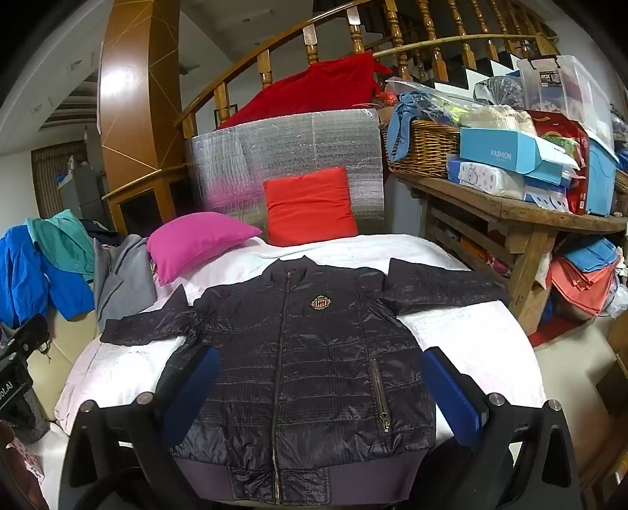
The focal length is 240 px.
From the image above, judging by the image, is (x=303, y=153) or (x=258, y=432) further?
(x=303, y=153)

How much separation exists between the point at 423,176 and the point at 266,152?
0.747 meters

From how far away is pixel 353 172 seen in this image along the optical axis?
1.129 m

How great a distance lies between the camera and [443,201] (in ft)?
3.707

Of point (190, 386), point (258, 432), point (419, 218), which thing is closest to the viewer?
point (190, 386)

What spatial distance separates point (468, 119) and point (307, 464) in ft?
3.263

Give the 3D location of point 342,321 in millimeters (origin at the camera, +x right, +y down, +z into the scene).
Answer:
(52, 96, 497)

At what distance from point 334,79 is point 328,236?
2.689ft

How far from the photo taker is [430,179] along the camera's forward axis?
759mm

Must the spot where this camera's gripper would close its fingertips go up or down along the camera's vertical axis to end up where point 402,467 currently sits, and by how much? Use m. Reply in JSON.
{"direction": "down", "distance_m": 0.222}

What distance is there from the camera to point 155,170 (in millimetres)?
862

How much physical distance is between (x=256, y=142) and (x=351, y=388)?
3.711 ft

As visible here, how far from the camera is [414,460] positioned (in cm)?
23.6

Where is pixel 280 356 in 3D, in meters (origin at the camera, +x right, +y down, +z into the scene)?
(-0.071, 0.152, 0.434)

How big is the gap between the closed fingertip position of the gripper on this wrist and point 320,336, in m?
0.346

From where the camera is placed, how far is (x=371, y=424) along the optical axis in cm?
29.4

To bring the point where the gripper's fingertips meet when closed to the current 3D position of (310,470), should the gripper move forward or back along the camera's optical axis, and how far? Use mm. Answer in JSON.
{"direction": "forward", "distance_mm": 124}

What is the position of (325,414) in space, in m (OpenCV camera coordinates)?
(0.012, 0.206, 0.314)

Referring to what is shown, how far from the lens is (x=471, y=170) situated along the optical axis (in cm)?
56.0

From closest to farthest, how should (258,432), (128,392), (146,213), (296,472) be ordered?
(296,472) < (258,432) < (128,392) < (146,213)

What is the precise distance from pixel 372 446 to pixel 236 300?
49.5cm

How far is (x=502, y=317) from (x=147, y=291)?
1.109m

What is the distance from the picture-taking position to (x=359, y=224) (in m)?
1.266

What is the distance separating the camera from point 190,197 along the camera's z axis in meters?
1.147

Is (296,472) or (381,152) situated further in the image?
(381,152)

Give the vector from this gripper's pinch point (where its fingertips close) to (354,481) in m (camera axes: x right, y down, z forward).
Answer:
(0.048, 0.239, 0.102)

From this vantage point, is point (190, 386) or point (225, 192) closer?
point (190, 386)
